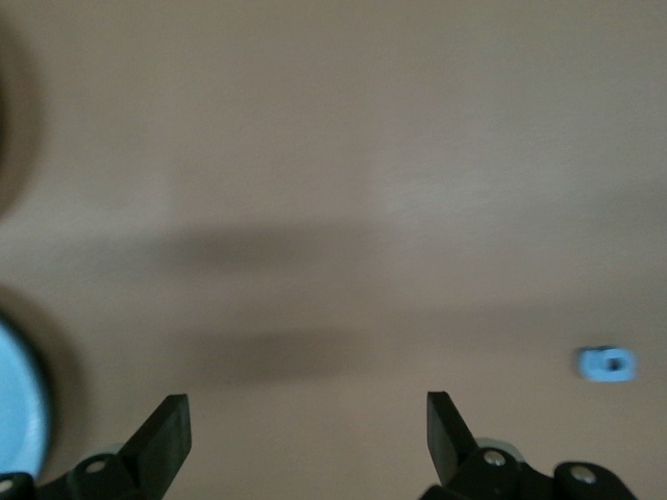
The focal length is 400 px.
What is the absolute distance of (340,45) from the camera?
0.27 m

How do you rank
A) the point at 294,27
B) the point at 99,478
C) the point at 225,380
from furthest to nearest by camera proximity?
1. the point at 225,380
2. the point at 294,27
3. the point at 99,478

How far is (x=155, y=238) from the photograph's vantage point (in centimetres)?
28.6

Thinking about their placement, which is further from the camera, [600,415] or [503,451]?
[600,415]

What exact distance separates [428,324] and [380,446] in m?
0.10

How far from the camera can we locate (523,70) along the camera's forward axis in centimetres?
26.8

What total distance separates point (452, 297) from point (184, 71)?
0.796ft

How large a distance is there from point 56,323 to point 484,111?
0.34m

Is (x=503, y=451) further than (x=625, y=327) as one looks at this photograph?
No

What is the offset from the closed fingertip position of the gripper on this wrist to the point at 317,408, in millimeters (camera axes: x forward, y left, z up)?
(129, 3, -55)

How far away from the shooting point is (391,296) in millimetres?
284

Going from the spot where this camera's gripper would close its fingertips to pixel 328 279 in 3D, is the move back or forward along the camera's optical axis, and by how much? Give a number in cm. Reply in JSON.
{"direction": "forward", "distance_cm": 12.0}

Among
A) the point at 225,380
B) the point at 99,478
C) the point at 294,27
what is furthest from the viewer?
the point at 225,380

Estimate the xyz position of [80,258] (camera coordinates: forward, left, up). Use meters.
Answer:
(0.289, 0.184, -0.005)

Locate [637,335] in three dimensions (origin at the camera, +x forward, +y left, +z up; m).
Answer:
(0.281, -0.212, -0.059)

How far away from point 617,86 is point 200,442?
38.4 cm

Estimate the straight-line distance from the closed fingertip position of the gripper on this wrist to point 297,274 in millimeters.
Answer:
129

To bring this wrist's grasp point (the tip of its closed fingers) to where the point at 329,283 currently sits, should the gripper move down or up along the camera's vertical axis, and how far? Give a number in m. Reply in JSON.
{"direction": "up", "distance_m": 0.037}

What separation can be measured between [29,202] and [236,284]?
6.31 inches

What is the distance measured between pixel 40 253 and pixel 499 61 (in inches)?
13.75

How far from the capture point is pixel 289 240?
283mm

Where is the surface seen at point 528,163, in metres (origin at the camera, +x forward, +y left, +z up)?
(0.273, -0.131, 0.060)

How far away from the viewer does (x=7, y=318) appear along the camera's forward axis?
11.54 inches

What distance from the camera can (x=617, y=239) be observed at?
0.28 metres

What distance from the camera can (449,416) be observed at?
127 millimetres

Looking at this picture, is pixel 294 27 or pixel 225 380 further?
pixel 225 380

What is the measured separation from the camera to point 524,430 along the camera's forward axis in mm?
289
